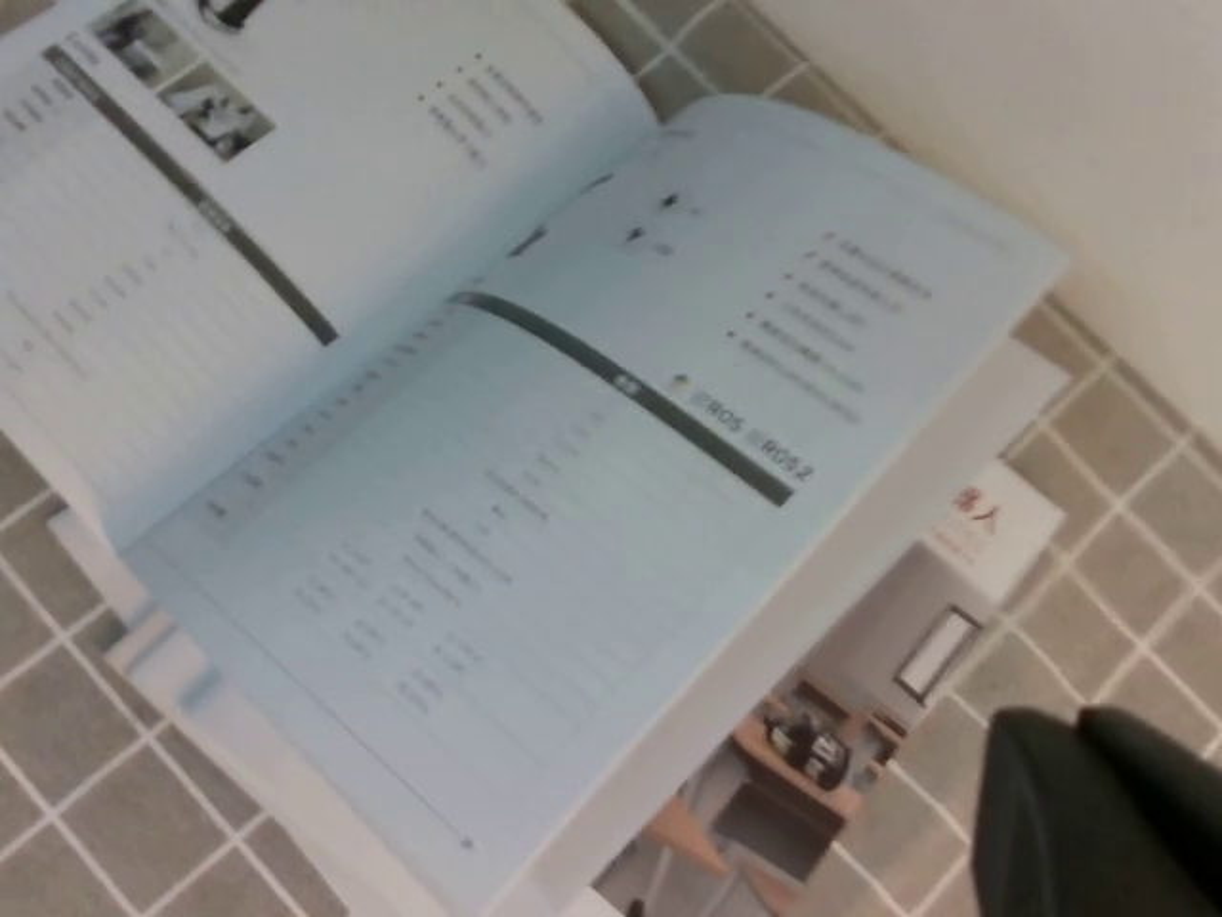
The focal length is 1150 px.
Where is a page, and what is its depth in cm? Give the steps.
Position in the image: (579, 478)
Opposite edges: (311, 762), (926, 174)
Size in the image = sqrt((926 - 311)**2 + (762 - 174)**2) = 851 px
True size ~ 32.1 cm
Distance = focal length * true size / size in the image = 1150 * 32.1 / 851 = 43.4 cm
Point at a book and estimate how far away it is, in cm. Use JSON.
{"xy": [503, 409], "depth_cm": 42.5}
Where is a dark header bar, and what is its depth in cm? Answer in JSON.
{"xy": [537, 325], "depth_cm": 44.3}
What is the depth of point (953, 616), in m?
0.470
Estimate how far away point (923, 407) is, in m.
0.426
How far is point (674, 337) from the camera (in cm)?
43.2
